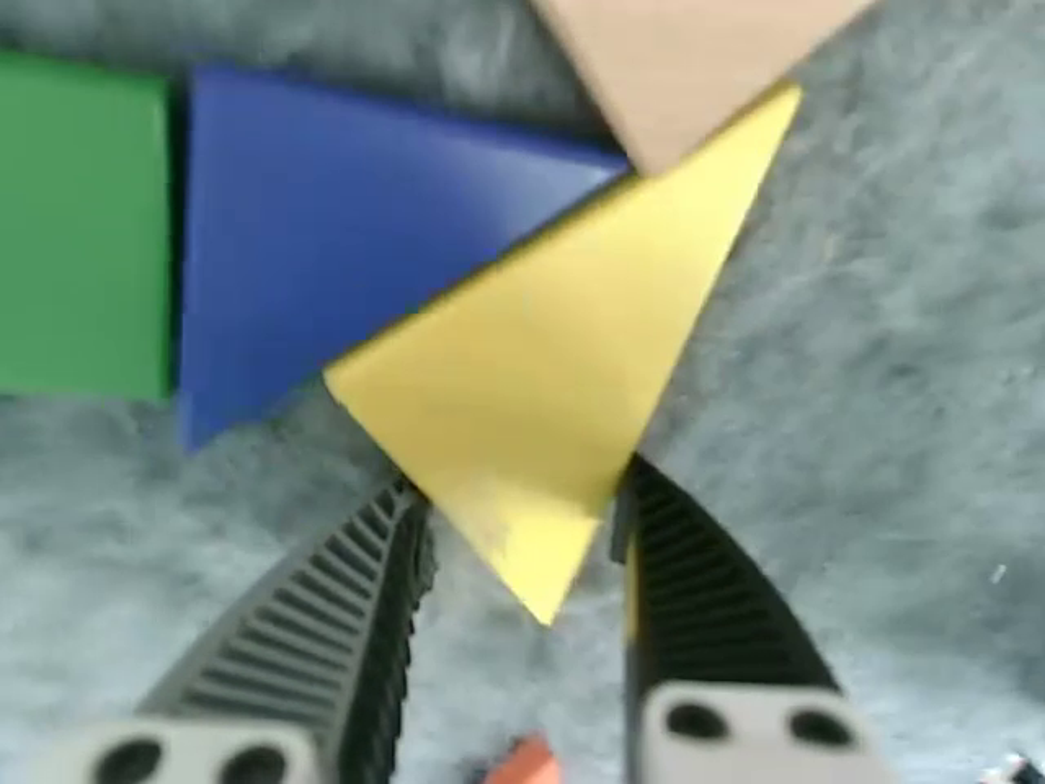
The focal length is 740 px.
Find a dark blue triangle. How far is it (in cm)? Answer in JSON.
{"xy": [343, 208], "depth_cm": 8.7}
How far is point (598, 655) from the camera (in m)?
0.147
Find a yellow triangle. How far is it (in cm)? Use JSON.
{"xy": [513, 396], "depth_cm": 10.6}
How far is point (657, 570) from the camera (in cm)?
10.1
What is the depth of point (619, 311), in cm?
10.2
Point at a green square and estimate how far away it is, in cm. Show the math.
Location: (85, 167)
Edge pixels: (85, 66), (85, 392)
Size in the image = 392 - 66 = 326 px
Real size ≈ 3.8 cm
Distance from the camera = focal length · real size / size in the image = 740 · 3.8 / 326 = 8.6 cm
